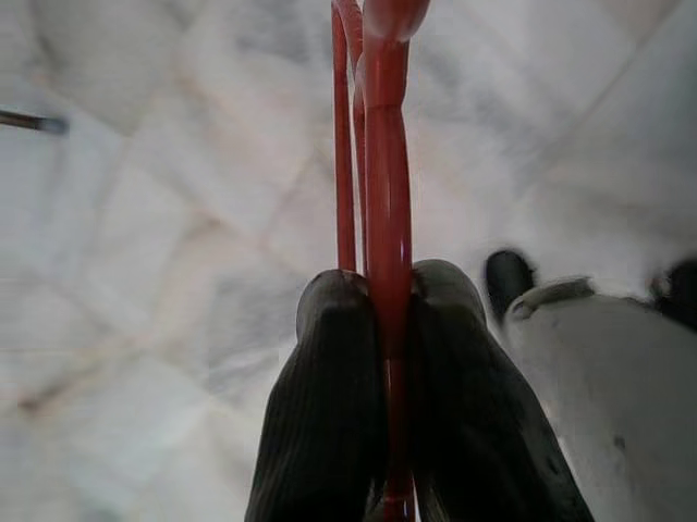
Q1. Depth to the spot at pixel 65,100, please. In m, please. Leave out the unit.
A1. 0.83

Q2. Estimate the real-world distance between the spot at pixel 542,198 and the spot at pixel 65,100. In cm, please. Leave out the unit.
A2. 86

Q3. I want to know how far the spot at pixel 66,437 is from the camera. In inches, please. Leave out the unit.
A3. 34

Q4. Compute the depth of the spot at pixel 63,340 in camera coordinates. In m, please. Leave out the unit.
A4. 0.84

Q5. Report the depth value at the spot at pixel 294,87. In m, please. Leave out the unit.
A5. 0.63

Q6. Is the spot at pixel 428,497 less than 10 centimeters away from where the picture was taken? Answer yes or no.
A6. yes

